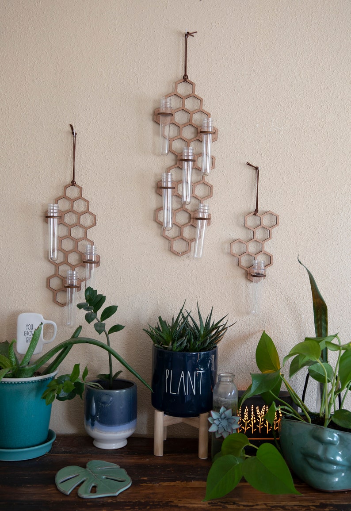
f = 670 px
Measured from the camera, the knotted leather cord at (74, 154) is 1.57 metres away.
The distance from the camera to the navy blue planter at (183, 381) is 1.44 metres.
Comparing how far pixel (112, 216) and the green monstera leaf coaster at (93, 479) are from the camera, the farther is pixel (112, 216).
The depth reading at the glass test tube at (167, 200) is 1.56 metres.
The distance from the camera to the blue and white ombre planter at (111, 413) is 1.47 metres.
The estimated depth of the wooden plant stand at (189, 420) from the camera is 1.48 metres.
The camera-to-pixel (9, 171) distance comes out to 1.58 metres.
